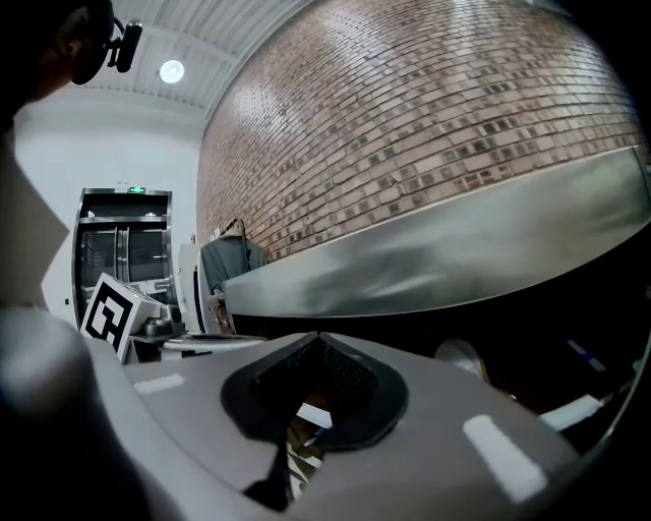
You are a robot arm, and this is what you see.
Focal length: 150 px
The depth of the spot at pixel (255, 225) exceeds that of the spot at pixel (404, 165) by 25.1 in.
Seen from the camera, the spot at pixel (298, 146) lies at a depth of 33.3 in.
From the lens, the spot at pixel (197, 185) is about 102.4 in away.
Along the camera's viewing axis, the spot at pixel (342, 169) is 27.3 in out.
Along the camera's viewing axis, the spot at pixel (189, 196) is 101.1 in out.
